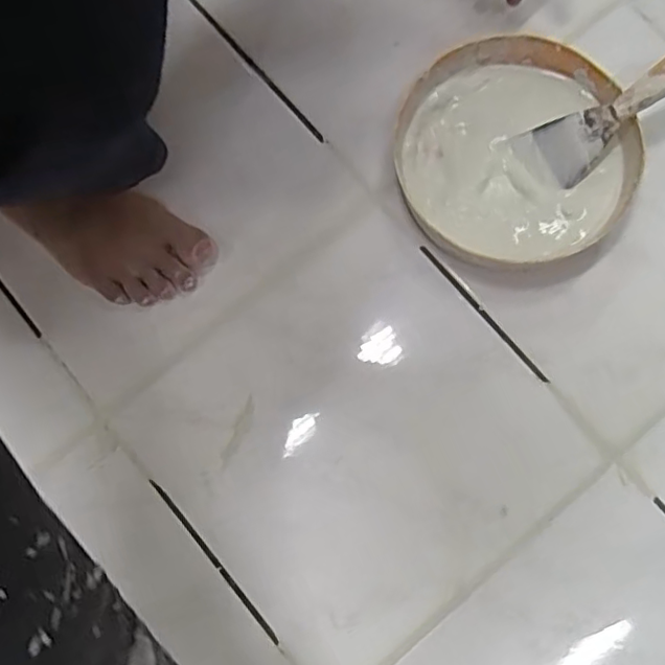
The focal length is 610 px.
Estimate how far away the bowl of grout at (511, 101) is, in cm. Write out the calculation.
Edge pixels: (393, 153), (645, 153)
Actual span ~ 21.7 cm
Span in the image = 645 - 393 = 252 px
Distance from the camera = focal length * actual span / span in the image = 610 * 21.7 / 252 = 52.5 cm
